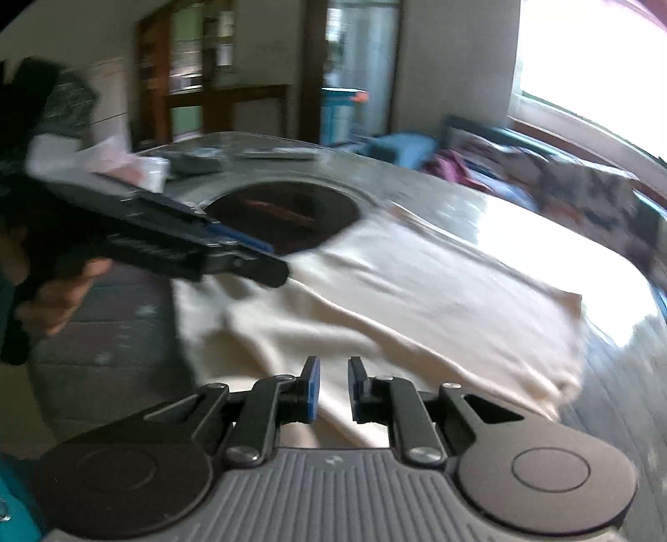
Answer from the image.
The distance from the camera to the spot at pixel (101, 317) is twenty-three centimetres.
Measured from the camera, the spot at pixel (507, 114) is one hundred forty-seven centimetres away.
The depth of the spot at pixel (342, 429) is sixteen centimetres.
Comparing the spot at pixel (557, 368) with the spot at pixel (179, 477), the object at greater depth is the spot at pixel (557, 368).
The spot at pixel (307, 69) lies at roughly two hundred one centimetres from the camera.
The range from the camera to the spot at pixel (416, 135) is one hundred sixty-one centimetres.
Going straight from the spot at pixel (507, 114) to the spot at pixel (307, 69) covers one hundred fifty-five centimetres.
